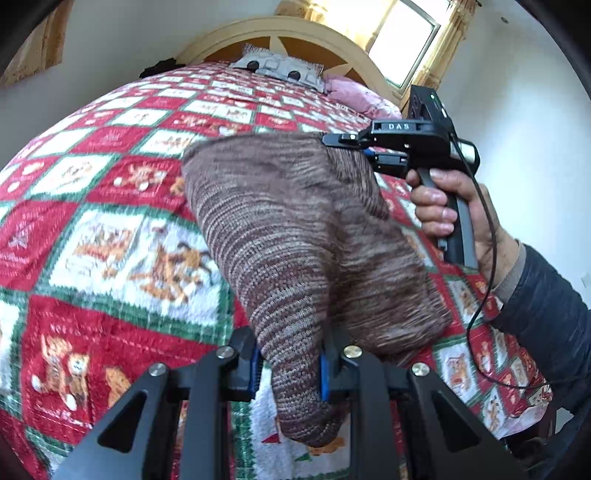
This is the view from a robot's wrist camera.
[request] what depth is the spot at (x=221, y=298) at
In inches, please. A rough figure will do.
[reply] 6 in.
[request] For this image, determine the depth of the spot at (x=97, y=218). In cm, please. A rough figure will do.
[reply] 14 cm.
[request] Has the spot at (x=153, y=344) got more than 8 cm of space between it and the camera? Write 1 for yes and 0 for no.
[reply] 1
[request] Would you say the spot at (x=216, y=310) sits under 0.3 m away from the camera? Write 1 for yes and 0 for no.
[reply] 1
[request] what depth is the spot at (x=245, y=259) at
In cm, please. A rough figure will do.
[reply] 11 cm.
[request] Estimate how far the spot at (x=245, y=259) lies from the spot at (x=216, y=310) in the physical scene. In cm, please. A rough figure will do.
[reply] 5 cm.
